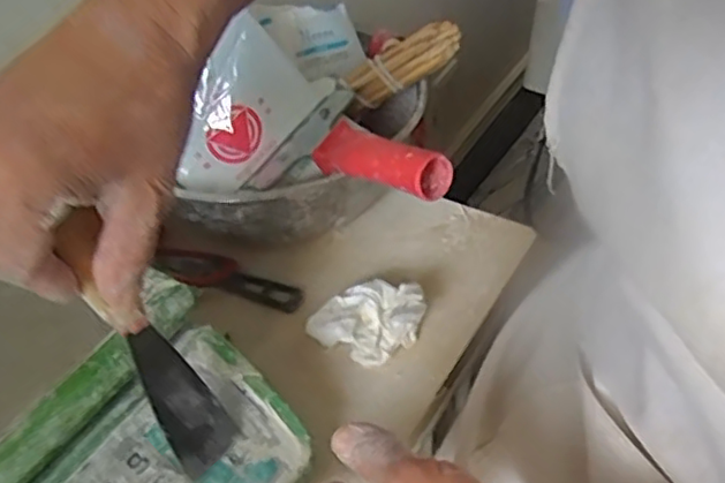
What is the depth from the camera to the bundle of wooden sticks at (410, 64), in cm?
53.8
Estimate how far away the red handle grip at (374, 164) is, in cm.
45.2
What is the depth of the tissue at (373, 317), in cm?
48.4
